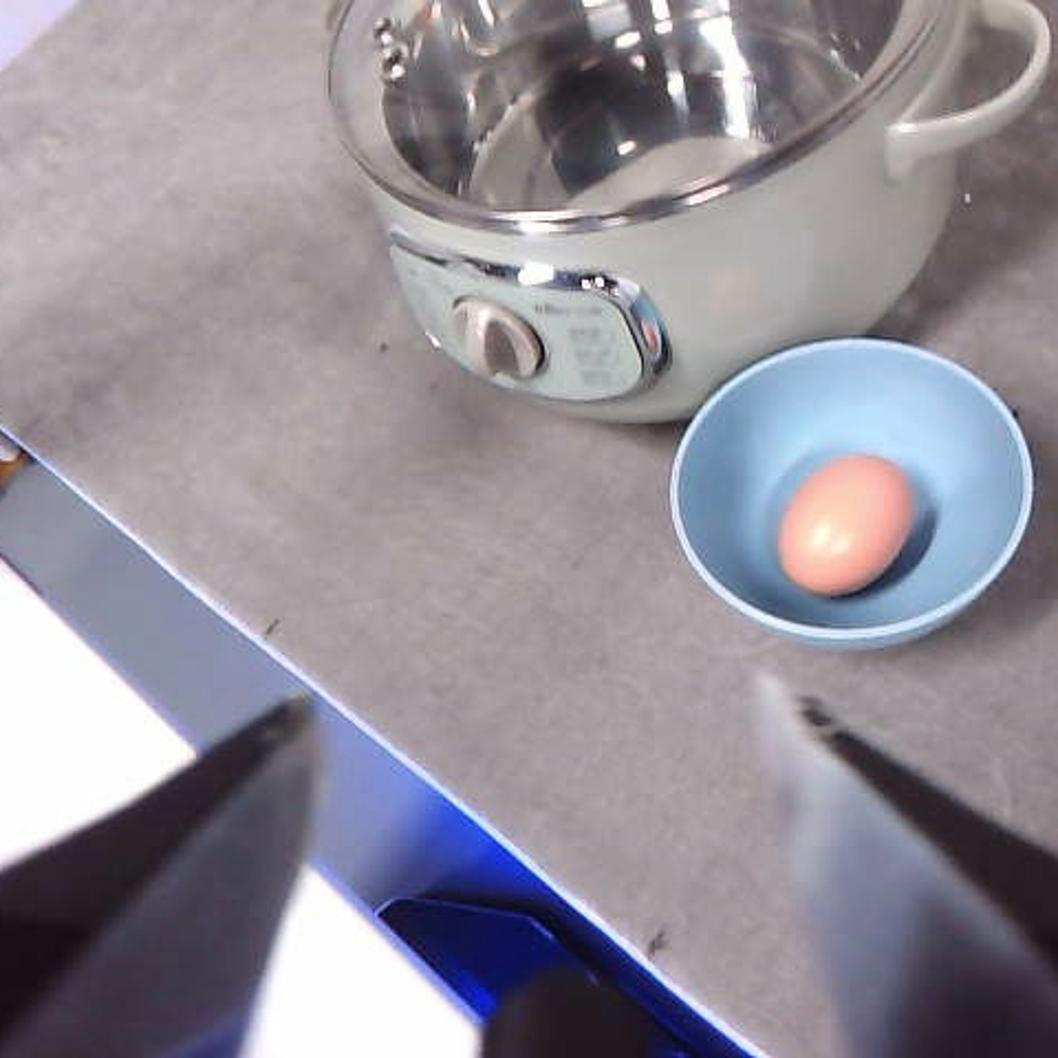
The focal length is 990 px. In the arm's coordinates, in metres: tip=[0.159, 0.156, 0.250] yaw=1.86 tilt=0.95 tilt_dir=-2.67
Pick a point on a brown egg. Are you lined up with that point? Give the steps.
Brown egg: at (845, 523)
Where the gripper would land if it went straight down: (716, 976)
Error right in the image ~ 0.062 m
Error up in the image ~ 0.141 m
Image right, in the arm's axes = (cos(yaw), sin(yaw)) = (cos(1.86), sin(1.86)) = (-0.285, 0.958)
Image up, in the arm's axes = (-sin(yaw), cos(yaw)) = (-0.958, -0.285)
Move = error right * image right + error up * image up = 0.062 * (-0.285, 0.958) + 0.141 * (-0.958, -0.285) = (-0.153, 0.019) m
Goal = tip + move = (0.159, 0.156) + (-0.153, 0.019) = (0.006, 0.175) m
Distance to move = sqrt((-0.153)**2 + 0.019**2) = 0.154 m
Lined up (within 0.02 m)? 0.154 >= 0.02, so no
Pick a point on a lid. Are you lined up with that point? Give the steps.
Lid: at (620, 91)
Where the gripper would land if it went straight down: (716, 976)
Error right in the image ~ -0.011 m
Error up in the image ~ 0.399 m
Image right, in the arm's axes = (cos(yaw), sin(yaw)) = (cos(1.86), sin(1.86)) = (-0.285, 0.958)
Image up, in the arm's axes = (-sin(yaw), cos(yaw)) = (-0.958, -0.285)
Move = error right * image right + error up * image up = -0.011 * (-0.285, 0.958) + 0.399 * (-0.958, -0.285) = (-0.379, -0.124) m
Goal = tip + move = (0.159, 0.156) + (-0.379, -0.124) = (-0.220, 0.032) m
Distance to move = sqrt((-0.379)**2 + (-0.124)**2) = 0.399 m
Lined up (within 0.02 m)? 0.399 >= 0.02, so no
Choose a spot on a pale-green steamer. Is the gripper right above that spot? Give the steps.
Pale-green steamer: at (774, 289)
Where the gripper would land if it went straight down: (716, 976)
Error right in the image ~ 0.047 m
Error up in the image ~ 0.215 m
Image right, in the arm's axes = (cos(yaw), sin(yaw)) = (cos(1.86), sin(1.86)) = (-0.285, 0.958)
Image up, in the arm's axes = (-sin(yaw), cos(yaw)) = (-0.958, -0.285)
Move = error right * image right + error up * image up = 0.047 * (-0.285, 0.958) + 0.215 * (-0.958, -0.285) = (-0.219, -0.016) m
Goal = tip + move = (0.159, 0.156) + (-0.219, -0.016) = (-0.060, 0.140) m
Distance to move = sqrt((-0.219)**2 + (-0.016)**2) = 0.220 m
Lined up (within 0.02 m)? 0.220 >= 0.02, so no
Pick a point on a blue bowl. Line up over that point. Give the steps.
Blue bowl: at (951, 422)
Where the gripper would land if it went straight down: (716, 976)
Error right in the image ~ 0.104 m
Error up in the image ~ 0.179 m
Image right, in the arm's axes = (cos(yaw), sin(yaw)) = (cos(1.86), sin(1.86)) = (-0.285, 0.958)
Image up, in the arm's axes = (-sin(yaw), cos(yaw)) = (-0.958, -0.285)
Move = error right * image right + error up * image up = 0.104 * (-0.285, 0.958) + 0.179 * (-0.958, -0.285) = (-0.201, 0.049) m
Goal = tip + move = (0.159, 0.156) + (-0.201, 0.049) = (-0.042, 0.205) m
Distance to move = sqrt((-0.201)**2 + 0.049**2) = 0.207 m
Already lined up (within 0.02 m)? 0.207 >= 0.02, so no
